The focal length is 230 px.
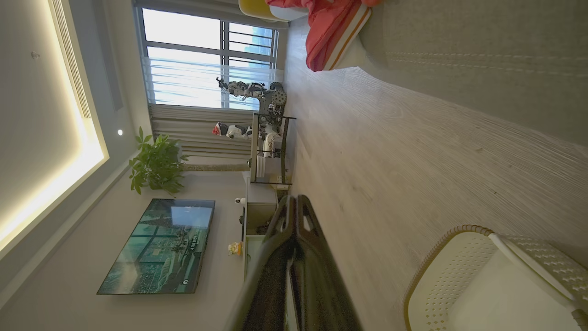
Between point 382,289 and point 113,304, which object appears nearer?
point 382,289

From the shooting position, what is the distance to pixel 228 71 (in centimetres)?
344.9

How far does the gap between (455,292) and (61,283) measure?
301.1cm

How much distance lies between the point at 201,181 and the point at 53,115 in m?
1.779

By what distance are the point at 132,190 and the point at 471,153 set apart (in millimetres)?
3672

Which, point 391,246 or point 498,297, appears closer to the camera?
point 498,297

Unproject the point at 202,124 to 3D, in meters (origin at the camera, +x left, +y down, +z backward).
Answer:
(1.427, -0.635, -3.612)

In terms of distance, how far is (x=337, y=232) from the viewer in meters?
1.239

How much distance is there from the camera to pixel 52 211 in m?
2.335

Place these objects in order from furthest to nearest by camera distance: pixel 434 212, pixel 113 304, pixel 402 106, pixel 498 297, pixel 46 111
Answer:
1. pixel 46 111
2. pixel 113 304
3. pixel 402 106
4. pixel 434 212
5. pixel 498 297

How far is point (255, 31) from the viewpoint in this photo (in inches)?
131.33

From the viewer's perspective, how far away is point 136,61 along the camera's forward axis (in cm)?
313.4

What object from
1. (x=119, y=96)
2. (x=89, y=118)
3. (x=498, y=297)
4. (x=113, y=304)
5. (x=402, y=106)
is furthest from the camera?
(x=119, y=96)

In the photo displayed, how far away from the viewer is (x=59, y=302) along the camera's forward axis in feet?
6.088

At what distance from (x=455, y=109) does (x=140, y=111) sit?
403.6 cm

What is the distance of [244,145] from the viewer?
3748mm

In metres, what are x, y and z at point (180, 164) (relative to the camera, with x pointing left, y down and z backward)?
(1.579, -0.008, -3.198)

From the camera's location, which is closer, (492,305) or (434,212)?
(492,305)

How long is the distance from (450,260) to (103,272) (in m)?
2.804

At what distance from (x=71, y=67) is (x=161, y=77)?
1.069 metres

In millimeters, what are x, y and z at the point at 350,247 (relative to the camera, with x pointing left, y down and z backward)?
(-274, 396, -1093)

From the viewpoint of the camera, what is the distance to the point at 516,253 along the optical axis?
29.2cm

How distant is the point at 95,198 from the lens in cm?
279.8
